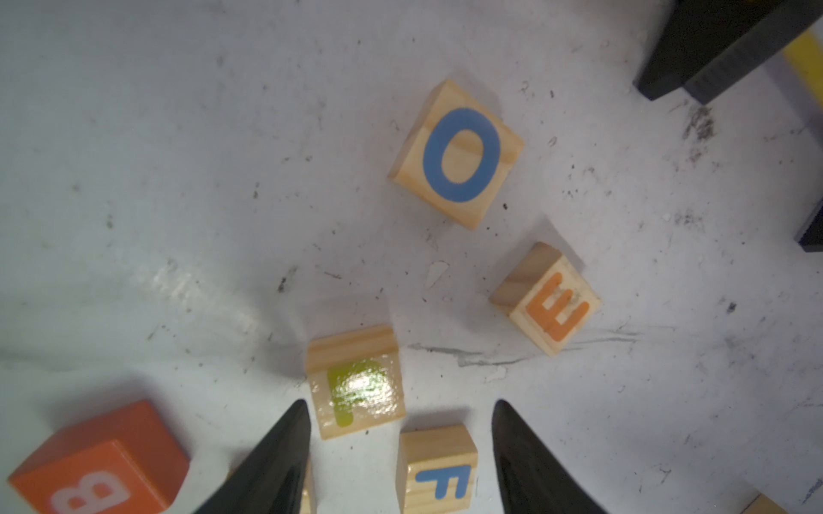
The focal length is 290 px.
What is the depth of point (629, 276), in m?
0.131
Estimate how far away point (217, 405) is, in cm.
10.2
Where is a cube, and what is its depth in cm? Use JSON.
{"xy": [544, 297], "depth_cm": 10.5}
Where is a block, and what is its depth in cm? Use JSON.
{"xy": [461, 150], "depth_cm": 8.3}
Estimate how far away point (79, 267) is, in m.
0.082
